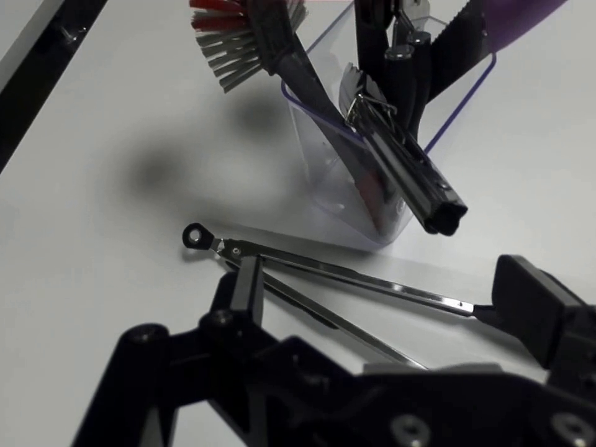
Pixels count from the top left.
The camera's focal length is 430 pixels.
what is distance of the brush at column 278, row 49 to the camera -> 24.5 centimetres
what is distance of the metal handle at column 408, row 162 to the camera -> 19.7 centimetres
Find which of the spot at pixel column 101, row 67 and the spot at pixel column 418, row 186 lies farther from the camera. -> the spot at pixel column 101, row 67
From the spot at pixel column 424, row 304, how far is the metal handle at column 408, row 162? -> 20.3 centimetres
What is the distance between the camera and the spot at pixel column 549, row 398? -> 7.6 centimetres
